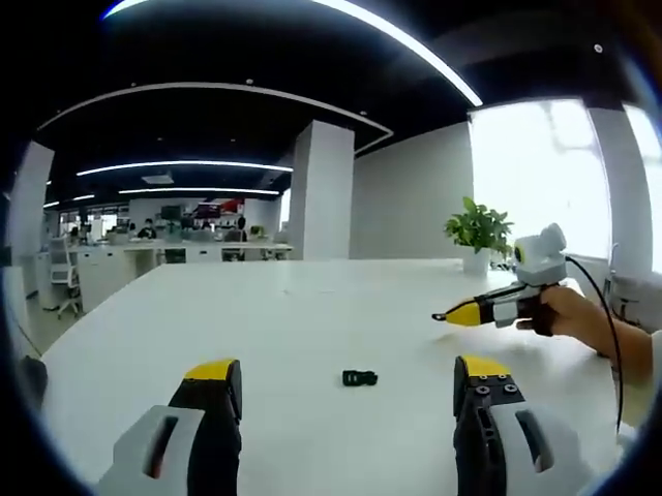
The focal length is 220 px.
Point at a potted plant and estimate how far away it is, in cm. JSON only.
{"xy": [481, 229], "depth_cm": 85.6}
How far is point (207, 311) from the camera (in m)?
0.319
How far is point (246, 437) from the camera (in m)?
0.103
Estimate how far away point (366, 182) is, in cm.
366.2
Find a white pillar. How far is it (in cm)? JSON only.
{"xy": [323, 176], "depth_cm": 300.0}
